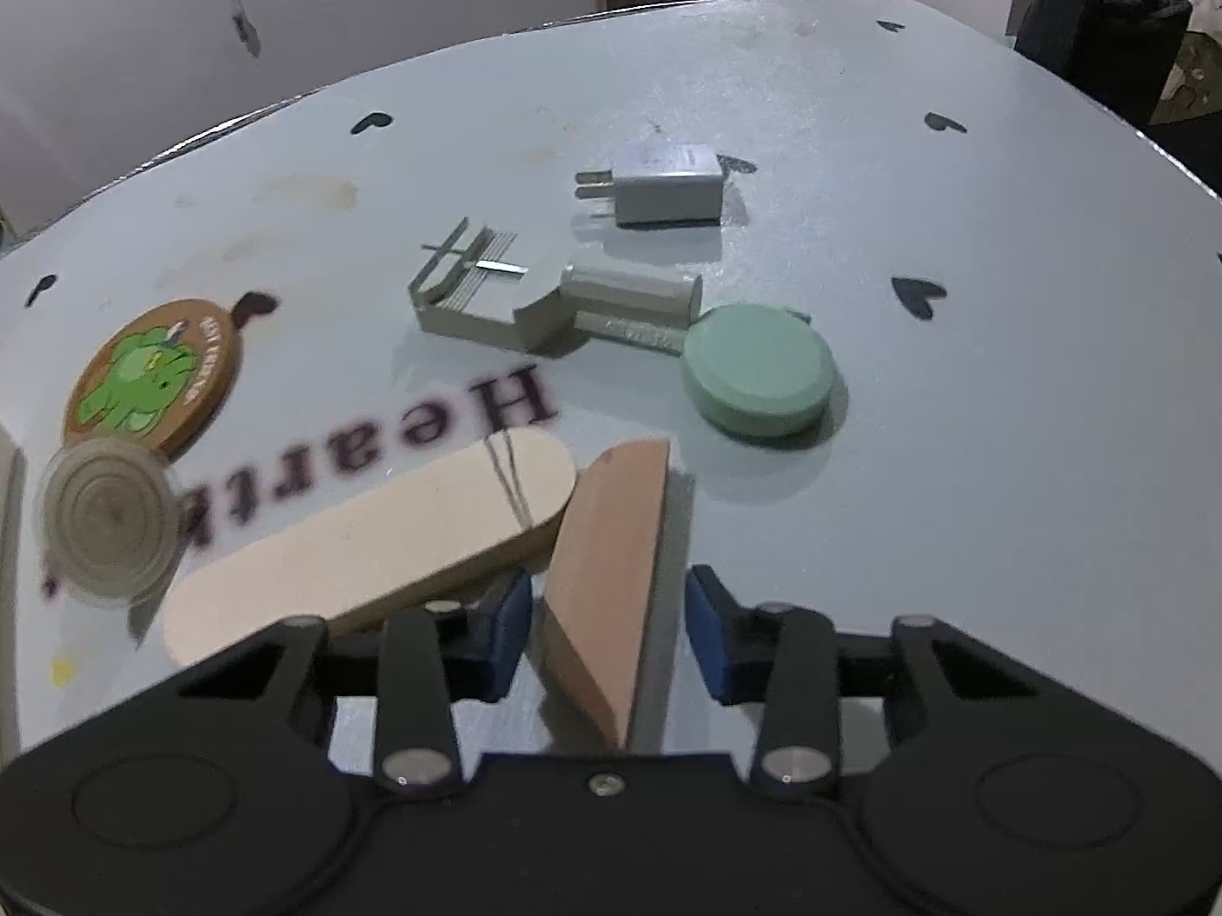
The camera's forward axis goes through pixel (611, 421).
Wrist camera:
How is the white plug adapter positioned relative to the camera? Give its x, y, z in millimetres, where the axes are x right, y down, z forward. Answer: (23, -96, 251)
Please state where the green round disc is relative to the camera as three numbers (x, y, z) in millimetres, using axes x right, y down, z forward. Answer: (45, -16, 193)
